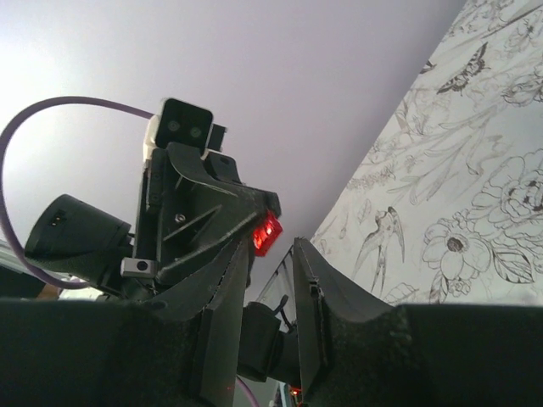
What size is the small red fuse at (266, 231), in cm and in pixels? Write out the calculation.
Physical size ~ 1.6 cm
Edges: (255, 248), (276, 219)
Size in the image = sqrt((276 - 255)**2 + (248 - 219)**2) = 36 px
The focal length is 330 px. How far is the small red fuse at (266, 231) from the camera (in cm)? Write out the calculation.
Distance from the camera = focal length * physical size / size in the image = 330 * 1.6 / 36 = 14.7 cm
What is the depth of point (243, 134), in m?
0.649
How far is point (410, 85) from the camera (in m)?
0.631
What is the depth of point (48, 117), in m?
0.604
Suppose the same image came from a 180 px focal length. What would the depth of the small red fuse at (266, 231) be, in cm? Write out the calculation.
Distance from the camera = focal length * physical size / size in the image = 180 * 1.6 / 36 = 8.0 cm
